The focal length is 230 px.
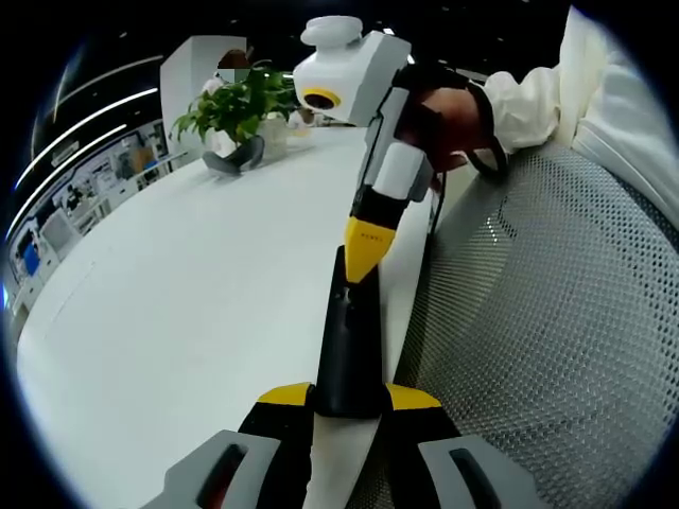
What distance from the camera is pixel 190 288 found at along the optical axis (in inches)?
7.22

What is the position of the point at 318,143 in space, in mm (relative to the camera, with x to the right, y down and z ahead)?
(-121, -489, 746)

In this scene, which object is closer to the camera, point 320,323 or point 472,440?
point 472,440

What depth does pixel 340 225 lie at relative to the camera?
0.262 metres

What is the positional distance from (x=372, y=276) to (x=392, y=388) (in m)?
0.094

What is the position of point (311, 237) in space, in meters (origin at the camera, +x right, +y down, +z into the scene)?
(-0.044, -0.039, 0.244)

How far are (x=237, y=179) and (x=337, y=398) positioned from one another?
509 millimetres

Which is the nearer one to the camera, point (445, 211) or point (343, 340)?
point (343, 340)

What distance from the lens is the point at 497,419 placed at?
0.074 m

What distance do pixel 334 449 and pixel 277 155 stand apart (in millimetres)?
658

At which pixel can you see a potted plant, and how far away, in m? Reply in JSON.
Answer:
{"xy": [243, 107], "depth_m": 0.415}

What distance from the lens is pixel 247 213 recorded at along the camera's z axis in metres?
0.299

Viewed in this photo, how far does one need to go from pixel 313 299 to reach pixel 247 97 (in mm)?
536

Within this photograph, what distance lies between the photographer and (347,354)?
0.124m

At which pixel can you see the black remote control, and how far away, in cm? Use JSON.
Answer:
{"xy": [348, 340], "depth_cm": 13.0}

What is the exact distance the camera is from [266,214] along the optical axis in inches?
11.50

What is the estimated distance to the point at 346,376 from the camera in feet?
0.375

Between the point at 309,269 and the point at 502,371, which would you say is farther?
the point at 309,269

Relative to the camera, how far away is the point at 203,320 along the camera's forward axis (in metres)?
0.156
